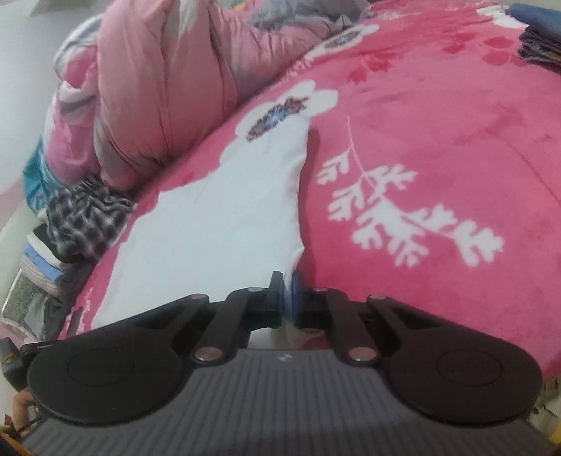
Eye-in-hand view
What's the straight distance from the spot at pixel x=506, y=228 over to the spot at pixel x=122, y=90, in cm? Use a full sentence.
The 3D distance between the spot at pixel x=506, y=228 and the spot at pixel x=122, y=90 comes to 67.9 centimetres.
Which has the lower depth value, the spot at pixel x=506, y=228 or the spot at pixel x=198, y=310? Use a full sentence.
Of the spot at pixel x=506, y=228 and the spot at pixel x=198, y=310, the shallower in depth is the spot at pixel x=198, y=310.
Which is farther out, the spot at pixel x=122, y=90 or the spot at pixel x=437, y=88? Use a full sentence.
Between the spot at pixel x=122, y=90 and the spot at pixel x=437, y=88, the one lying at greater depth is the spot at pixel x=122, y=90.
Check whether the spot at pixel x=182, y=117 lies at a greater depth than the spot at pixel x=305, y=310. (Y/N)
Y
